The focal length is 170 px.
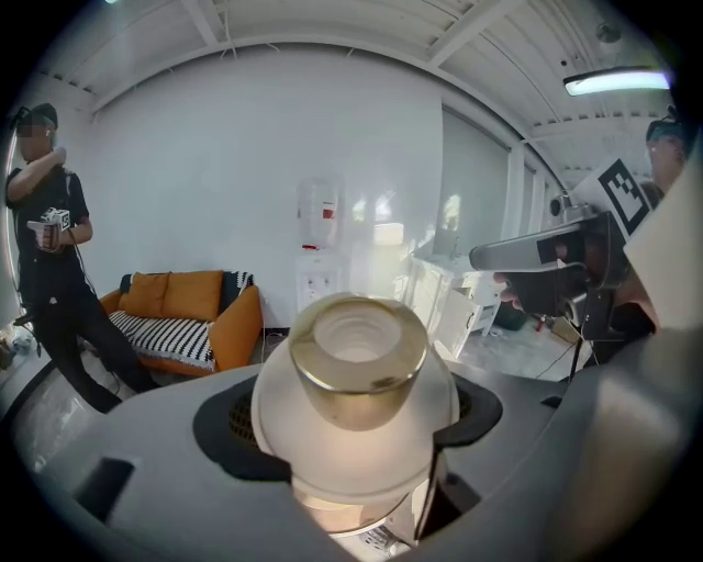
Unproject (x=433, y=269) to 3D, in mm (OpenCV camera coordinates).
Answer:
(655, -76, 1242)

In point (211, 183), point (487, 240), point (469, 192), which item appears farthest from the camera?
point (487, 240)

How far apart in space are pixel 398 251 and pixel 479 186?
4.897 feet

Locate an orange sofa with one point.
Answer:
(187, 313)

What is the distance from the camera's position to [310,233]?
40.38 inches

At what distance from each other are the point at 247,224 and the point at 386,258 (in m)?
1.18

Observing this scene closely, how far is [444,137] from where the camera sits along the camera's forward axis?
4.261 ft

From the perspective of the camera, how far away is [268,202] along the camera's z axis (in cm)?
109.5

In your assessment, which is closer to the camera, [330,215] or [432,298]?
[330,215]

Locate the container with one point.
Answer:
(358, 368)

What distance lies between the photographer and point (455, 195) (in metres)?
1.55

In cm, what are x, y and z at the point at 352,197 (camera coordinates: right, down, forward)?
(0.6, -64.8, 122.7)

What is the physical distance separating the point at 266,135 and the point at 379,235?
1.21 meters

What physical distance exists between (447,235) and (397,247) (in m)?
0.74

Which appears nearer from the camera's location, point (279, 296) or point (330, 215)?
point (330, 215)

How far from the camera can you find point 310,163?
1071 millimetres

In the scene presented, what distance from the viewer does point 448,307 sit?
1.15m

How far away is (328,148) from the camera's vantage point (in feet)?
3.49

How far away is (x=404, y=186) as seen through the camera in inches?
50.60
